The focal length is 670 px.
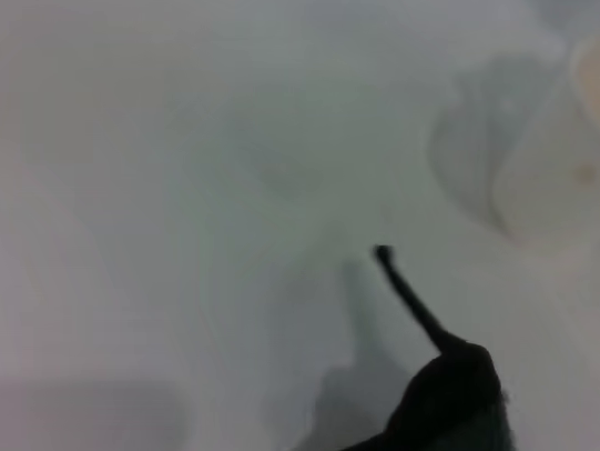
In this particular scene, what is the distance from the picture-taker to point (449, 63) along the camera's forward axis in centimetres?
34.4

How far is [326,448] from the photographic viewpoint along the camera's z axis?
9.23 inches

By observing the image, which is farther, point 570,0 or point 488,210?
point 570,0

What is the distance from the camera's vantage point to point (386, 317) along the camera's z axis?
0.265 m

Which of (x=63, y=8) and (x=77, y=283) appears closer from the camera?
(x=77, y=283)

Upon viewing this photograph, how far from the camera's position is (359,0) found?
0.350m

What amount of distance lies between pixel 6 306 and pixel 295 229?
11.0 centimetres

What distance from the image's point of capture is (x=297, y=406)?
23.9 centimetres

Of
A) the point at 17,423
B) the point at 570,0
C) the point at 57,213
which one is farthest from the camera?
the point at 570,0

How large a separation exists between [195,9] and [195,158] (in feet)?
0.276

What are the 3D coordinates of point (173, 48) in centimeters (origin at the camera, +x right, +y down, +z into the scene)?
(-5.7, -7.9, 30.3)

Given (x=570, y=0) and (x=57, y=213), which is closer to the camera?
(x=57, y=213)

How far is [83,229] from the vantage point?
251mm

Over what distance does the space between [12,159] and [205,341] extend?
101 millimetres

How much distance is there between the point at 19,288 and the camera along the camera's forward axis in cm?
23.4

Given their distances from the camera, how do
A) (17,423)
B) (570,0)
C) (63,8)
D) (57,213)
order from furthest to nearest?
(570,0)
(63,8)
(57,213)
(17,423)

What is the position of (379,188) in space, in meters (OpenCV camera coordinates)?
(0.035, -0.016, 0.295)

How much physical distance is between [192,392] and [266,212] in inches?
3.09

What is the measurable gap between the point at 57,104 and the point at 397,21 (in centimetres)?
17.6

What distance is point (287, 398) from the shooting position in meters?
0.239

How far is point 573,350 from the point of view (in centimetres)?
27.9

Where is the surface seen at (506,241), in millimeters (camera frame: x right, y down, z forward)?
(90, 7, 297)

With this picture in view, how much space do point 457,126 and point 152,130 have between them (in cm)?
14.4
